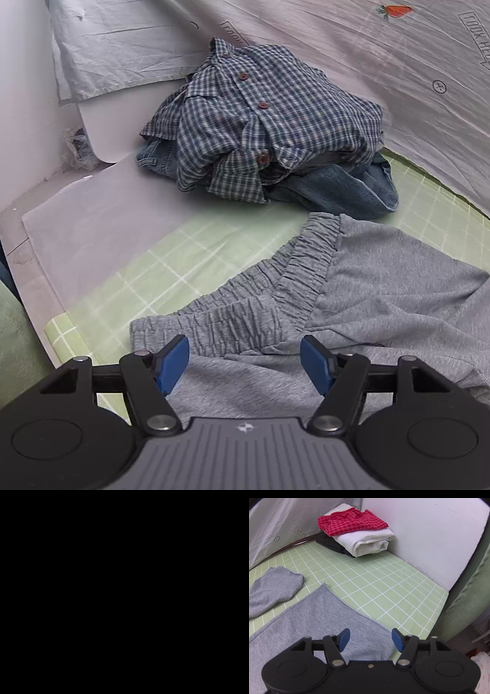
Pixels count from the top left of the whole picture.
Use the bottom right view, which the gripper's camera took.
What's the camera depth reading for the spot at (314, 543)?
A) 73 in
B) 18 in
C) 37 in
D) 9 in
Answer: B
Give me the range from the camera to the dark folded garment located at (333, 545).
A) 16 in
B) 9 in
C) 29 in
D) 54 in
Answer: A
distance the spot at (405, 531) and the folded red gingham garment located at (351, 522)
A) 9 in
B) 3 in
C) 4 in
D) 6 in
Answer: A
I want to know how far the folded white cloth located at (369, 542) is from the camera.
A) 14 in
B) 22 in
C) 35 in
D) 8 in
Answer: A
